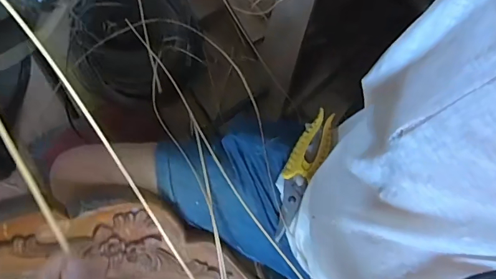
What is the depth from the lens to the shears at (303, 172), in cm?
52.4
